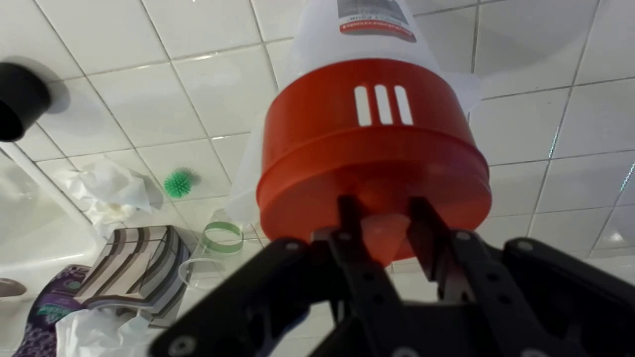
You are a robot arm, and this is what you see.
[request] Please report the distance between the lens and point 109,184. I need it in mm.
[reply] Around 529 millimeters
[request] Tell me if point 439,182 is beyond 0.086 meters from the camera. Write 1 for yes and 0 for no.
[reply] 1
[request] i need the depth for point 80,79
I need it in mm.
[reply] Around 443 millimeters
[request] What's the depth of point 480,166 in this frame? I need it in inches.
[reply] Around 6.0 inches
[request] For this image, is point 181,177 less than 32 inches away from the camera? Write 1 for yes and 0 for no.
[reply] 1
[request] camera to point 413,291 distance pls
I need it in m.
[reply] Around 0.673 meters
